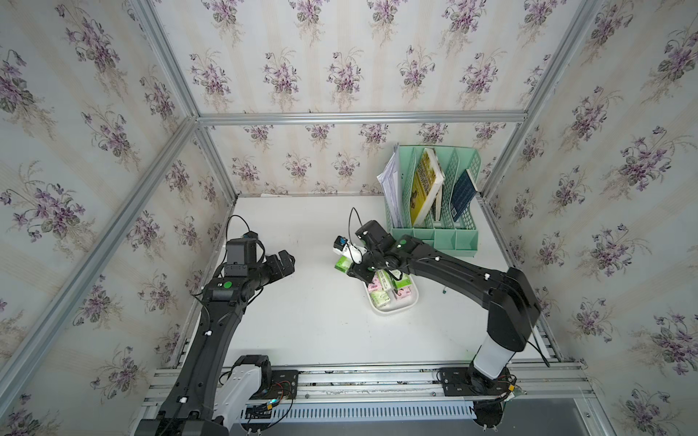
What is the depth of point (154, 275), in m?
0.784
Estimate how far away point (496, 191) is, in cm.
121.8
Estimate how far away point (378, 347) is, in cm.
82.3
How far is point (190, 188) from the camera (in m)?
0.965
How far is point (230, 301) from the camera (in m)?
0.499
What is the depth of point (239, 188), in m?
1.235
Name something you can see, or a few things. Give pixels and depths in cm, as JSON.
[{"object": "green tissue pack", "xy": [380, 297], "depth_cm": 88.5}, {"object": "yellow book", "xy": [429, 177], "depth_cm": 96.1}, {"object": "white paper stack", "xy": [389, 177], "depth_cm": 87.9}, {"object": "mint green desk organizer", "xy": [441, 227], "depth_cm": 111.6}, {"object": "dark blue notebook", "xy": [464, 190], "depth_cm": 106.1}]
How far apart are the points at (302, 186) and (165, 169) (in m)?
0.559
